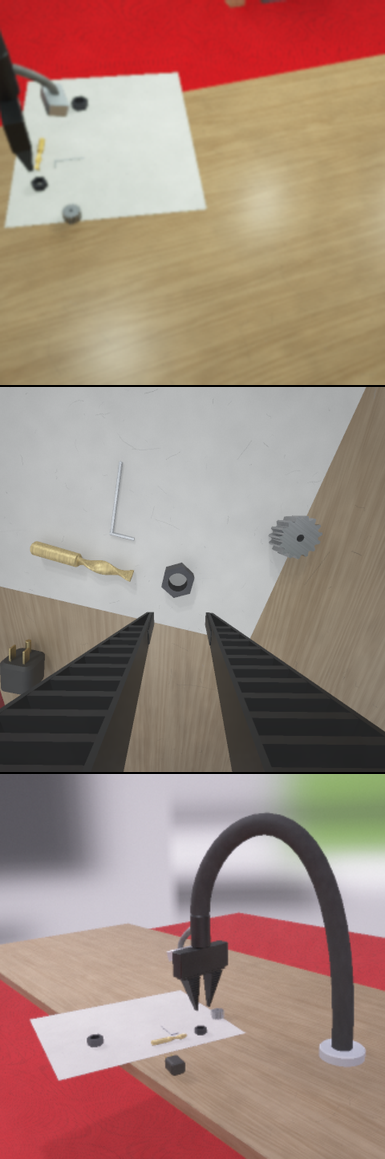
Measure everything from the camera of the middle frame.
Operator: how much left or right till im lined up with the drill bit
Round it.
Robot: 3 inches to the left
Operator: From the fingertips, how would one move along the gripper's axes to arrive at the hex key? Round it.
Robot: 2 inches to the left, 3 inches up and 2 inches forward
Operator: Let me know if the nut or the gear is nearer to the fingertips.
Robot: The nut
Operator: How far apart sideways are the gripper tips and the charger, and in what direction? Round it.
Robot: 6 inches to the left
